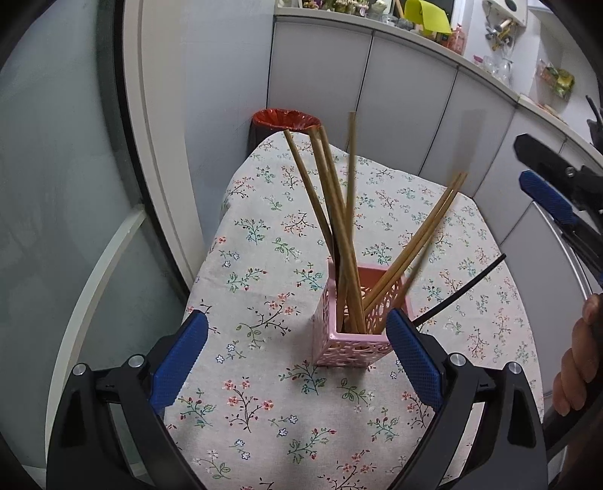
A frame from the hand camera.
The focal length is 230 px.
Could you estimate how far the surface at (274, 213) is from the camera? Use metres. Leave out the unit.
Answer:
0.370
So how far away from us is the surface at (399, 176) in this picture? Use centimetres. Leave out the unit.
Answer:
51.3
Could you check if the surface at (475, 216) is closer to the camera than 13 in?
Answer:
No.
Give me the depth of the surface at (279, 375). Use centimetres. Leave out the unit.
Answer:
22.0
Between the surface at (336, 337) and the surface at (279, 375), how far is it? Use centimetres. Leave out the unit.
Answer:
10.4
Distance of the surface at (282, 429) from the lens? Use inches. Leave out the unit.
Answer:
7.0
